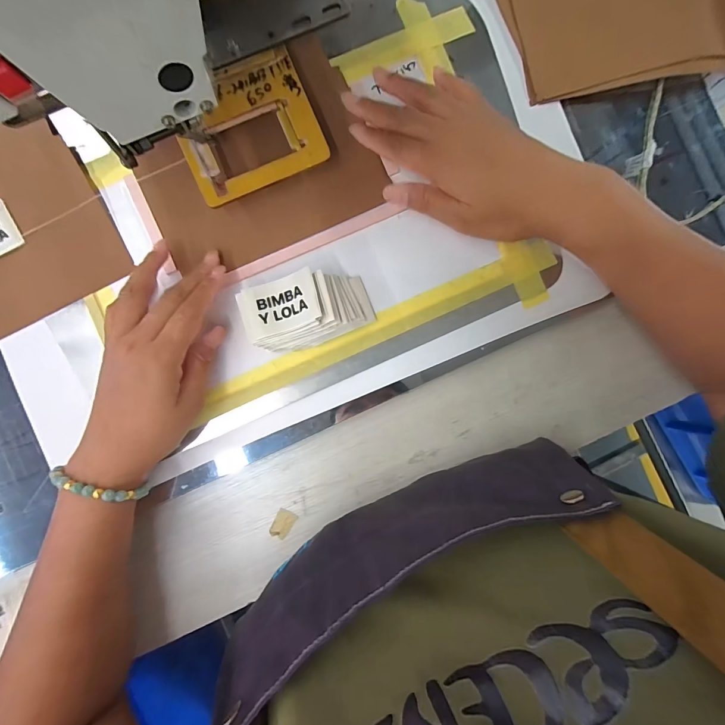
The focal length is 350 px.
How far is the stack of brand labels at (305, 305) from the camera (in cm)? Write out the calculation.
Endpoints: (244, 329), (364, 288)
Physical size ≈ 10.0 cm
Apparent size = √((364 − 244)² + (329 − 288)²) = 127 px
Depth = focal length × physical size / apparent size = 350 × 10.0 / 127 = 27.6 cm
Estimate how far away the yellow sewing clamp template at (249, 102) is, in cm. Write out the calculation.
Endpoints: (183, 154), (308, 100)
Physical size ≈ 10.7 cm
Apparent size = √((308 − 183)² + (154 − 100)²) = 136 px
Depth = focal length × physical size / apparent size = 350 × 10.7 / 136 = 27.5 cm
